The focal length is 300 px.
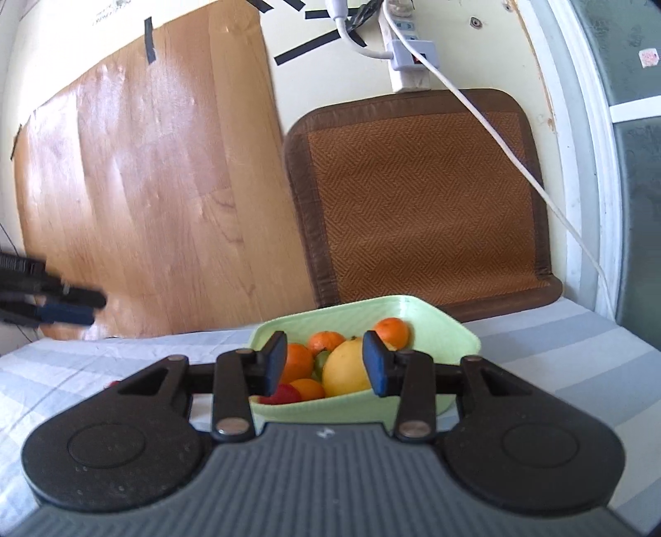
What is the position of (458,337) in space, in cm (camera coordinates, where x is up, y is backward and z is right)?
(-5.7, -22.2, 10.7)

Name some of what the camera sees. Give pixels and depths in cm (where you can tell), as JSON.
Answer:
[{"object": "red fruit", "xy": [285, 395], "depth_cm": 19.4}, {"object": "large yellow fruit", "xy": [345, 370], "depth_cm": 20.4}, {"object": "wooden board", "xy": [145, 186], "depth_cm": 46.3}, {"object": "cable", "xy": [514, 160]}, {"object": "brown woven mat", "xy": [417, 194], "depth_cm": 40.5}, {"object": "pale green bowl", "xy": [450, 331], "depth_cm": 23.6}]

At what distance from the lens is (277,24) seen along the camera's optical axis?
0.38 metres

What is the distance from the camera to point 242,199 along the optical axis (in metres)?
0.45

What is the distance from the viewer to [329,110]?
38.0cm

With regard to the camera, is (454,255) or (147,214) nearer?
(454,255)

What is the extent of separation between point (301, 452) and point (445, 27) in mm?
552

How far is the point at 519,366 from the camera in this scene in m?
0.23

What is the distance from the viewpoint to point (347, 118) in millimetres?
379

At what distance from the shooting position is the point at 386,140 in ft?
1.25

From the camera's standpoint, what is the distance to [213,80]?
16.02 inches

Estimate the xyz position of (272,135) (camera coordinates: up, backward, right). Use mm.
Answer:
(190, -420, -73)

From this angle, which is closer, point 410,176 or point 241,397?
point 241,397

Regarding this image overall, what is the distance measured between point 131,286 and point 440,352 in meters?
0.54

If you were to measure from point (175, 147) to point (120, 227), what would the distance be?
0.19m

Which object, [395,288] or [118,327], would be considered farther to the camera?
[118,327]

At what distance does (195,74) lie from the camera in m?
0.41

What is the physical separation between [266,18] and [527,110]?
0.45 meters
